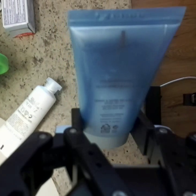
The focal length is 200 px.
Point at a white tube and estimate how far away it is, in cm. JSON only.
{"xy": [26, 117], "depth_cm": 24.3}
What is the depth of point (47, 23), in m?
0.288
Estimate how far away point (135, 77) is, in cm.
10.8
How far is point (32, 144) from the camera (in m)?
0.110
